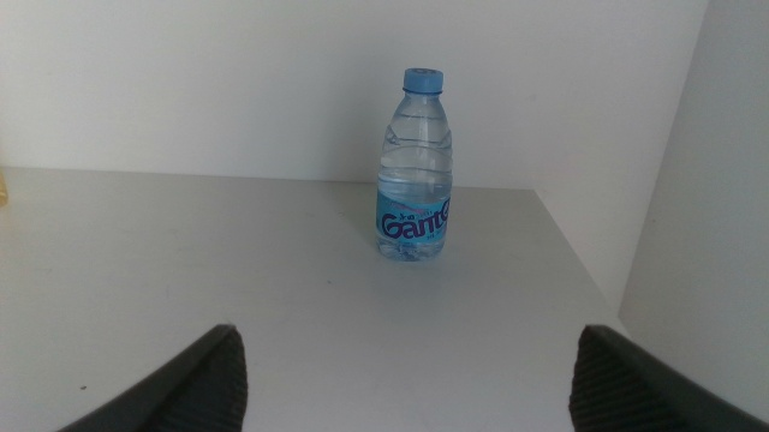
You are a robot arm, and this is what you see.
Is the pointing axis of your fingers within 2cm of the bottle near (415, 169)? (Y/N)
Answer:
N
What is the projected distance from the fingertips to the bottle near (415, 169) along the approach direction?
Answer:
35.6cm
